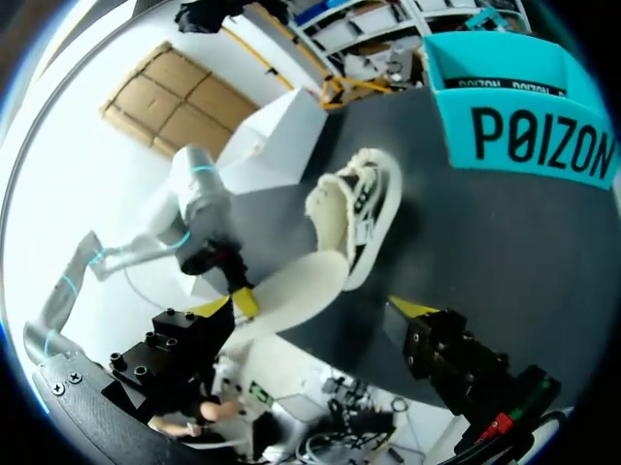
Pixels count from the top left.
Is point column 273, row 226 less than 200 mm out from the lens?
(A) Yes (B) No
(B)
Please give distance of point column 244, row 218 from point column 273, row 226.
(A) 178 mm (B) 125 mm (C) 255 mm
(A)
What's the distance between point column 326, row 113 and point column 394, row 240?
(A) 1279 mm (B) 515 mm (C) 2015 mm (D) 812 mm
(B)
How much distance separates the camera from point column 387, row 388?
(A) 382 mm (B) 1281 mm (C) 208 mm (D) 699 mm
(C)
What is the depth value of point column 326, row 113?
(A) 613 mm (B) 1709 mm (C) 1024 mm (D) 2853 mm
(A)
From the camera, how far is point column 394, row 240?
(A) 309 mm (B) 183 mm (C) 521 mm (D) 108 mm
(A)
